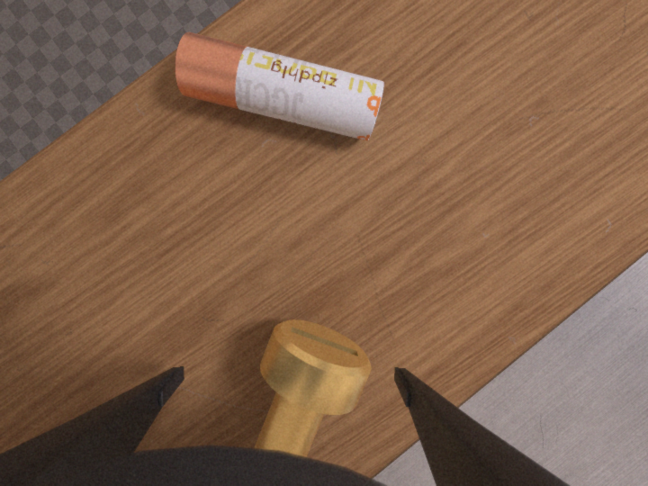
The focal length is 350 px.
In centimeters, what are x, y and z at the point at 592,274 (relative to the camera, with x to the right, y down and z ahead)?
(11.3, 1.3, 14.6)

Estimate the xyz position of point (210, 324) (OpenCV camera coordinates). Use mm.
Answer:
(-47, 34, 145)

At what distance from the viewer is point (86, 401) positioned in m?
0.147

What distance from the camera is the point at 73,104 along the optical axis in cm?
74.6

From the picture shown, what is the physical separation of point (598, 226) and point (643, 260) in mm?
24

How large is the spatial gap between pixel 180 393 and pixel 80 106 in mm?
838

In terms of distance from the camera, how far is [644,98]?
14.0 cm

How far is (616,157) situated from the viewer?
0.465ft

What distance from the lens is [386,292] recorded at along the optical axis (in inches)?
5.71

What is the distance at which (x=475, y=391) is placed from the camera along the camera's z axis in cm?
15.0

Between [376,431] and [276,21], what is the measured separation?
0.173m

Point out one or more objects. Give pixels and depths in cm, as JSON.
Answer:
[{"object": "bolt", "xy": [308, 382], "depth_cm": 10.9}, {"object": "battery", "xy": [277, 85], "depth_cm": 11.6}]

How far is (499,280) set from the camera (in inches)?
5.73

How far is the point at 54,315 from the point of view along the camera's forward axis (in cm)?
14.3

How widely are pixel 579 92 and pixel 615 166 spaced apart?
0.034 m
